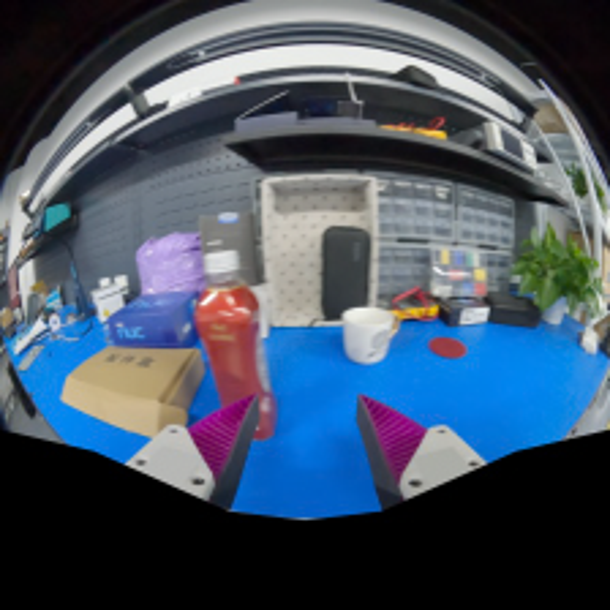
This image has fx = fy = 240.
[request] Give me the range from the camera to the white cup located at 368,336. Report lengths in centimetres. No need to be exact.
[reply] 38 cm
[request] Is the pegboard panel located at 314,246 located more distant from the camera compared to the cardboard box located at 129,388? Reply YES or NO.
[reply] YES
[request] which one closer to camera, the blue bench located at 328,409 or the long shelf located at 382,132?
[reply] the blue bench
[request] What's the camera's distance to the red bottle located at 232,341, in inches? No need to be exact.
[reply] 9 in
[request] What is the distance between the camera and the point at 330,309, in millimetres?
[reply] 568 mm
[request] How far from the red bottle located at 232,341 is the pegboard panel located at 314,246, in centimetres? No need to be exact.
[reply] 42 cm
